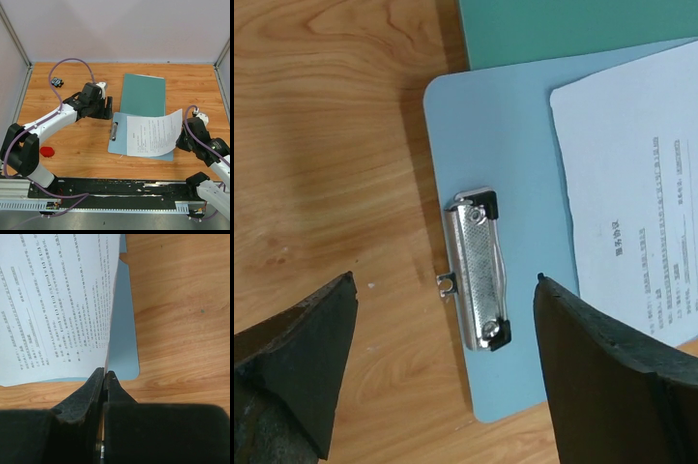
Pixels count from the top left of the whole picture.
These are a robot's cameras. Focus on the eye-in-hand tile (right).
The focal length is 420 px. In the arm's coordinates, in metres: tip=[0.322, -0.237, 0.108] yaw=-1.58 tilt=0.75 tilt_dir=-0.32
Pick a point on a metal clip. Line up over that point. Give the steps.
Metal clip: pixel (477, 269)
Spot straight below the gripper: (399, 236)
Error right in the image: about 0.042 m
Error up in the image: about -0.018 m
Image right, in the arm's axes = (cos(yaw), sin(yaw)) = (cos(-1.58), sin(-1.58)) = (-0.009, -1.000)
Image up, in the arm's axes = (-sin(yaw), cos(yaw)) = (1.000, -0.009)
Move = error right * image right + error up * image up = 0.042 * (-0.009, -1.000) + (-0.018) * (1.000, -0.009) = (-0.018, -0.042) m
New position = tip + move = (0.322, -0.237) + (-0.018, -0.042) = (0.304, -0.279) m
Distance to move = sqrt((-0.018)^2 + (-0.042)^2) = 0.046 m
Already lined up (within 0.02 m)? 0.046 >= 0.02, so no
